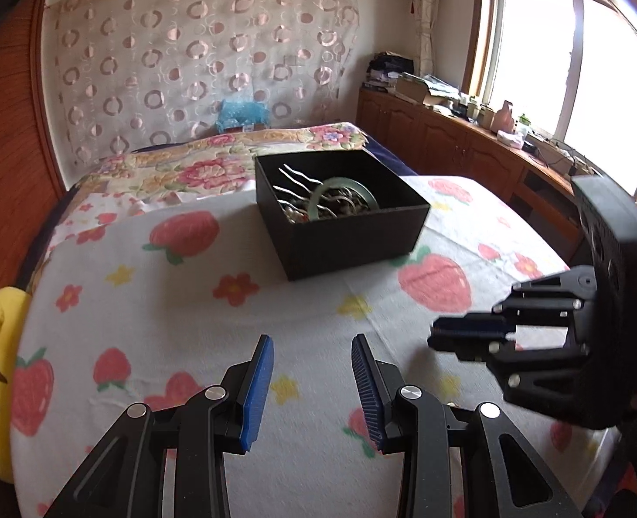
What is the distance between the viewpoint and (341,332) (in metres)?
0.182

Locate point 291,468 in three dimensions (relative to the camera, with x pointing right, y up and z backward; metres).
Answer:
(-0.014, -0.113, -0.113)

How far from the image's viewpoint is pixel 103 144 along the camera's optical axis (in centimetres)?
136.1

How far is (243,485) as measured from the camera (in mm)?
101

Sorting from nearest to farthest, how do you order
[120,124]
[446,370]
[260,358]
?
[260,358] < [446,370] < [120,124]

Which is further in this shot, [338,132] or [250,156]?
[338,132]

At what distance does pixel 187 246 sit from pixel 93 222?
2.245 ft

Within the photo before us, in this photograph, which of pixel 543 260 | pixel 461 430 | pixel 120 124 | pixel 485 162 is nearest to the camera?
pixel 461 430

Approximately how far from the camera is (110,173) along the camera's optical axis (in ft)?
2.850

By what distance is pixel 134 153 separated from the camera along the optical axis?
1.025m

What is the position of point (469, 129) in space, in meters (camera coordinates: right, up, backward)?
(0.831, 0.722, -1.185)

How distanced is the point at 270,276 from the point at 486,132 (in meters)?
1.586

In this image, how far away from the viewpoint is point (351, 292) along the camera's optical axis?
0.210m

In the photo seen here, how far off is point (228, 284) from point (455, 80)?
2.167 metres

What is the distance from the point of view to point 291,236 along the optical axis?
180mm

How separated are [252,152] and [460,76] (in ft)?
5.323

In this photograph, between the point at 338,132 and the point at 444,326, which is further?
the point at 338,132

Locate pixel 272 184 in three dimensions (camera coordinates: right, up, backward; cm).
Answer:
(-4.9, 8.0, -27.5)

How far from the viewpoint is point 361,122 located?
81.48 inches

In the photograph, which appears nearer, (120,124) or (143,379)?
(143,379)

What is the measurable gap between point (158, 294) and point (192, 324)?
4.7 centimetres

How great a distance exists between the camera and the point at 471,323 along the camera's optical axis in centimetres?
15.6

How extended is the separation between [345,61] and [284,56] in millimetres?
496
